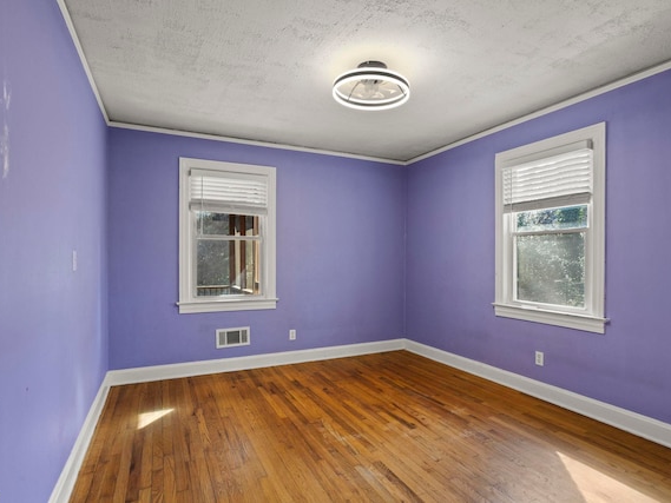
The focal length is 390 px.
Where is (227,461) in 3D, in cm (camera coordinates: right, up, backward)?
(-70, -135, -253)

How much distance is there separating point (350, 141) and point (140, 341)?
3232mm

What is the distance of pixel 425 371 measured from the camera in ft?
14.6

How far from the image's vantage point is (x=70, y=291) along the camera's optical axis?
2.33 m

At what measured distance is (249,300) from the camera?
462 cm

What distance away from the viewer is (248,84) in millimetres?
3153

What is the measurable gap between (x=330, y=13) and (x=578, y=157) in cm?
245

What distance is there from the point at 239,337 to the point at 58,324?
2.60m

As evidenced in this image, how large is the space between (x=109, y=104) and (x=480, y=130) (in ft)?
12.1

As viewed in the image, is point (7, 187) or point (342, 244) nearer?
point (7, 187)

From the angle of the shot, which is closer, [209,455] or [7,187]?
[7,187]

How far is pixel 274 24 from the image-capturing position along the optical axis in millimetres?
2336

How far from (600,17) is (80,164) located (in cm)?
334

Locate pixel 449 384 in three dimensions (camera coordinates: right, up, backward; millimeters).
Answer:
(1174, -1366, -3989)

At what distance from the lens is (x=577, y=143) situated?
328 centimetres

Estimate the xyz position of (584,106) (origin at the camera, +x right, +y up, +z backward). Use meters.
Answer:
(2.09, 1.22, -3.25)

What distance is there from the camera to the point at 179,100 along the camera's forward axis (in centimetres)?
350

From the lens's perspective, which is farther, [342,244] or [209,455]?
[342,244]

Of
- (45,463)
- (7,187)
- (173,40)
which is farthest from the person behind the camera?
(173,40)

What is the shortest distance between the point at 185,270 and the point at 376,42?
305 cm

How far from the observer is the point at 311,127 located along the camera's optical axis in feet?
13.8

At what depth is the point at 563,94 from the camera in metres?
3.28

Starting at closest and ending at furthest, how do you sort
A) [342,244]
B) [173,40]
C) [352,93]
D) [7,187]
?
[7,187]
[173,40]
[352,93]
[342,244]
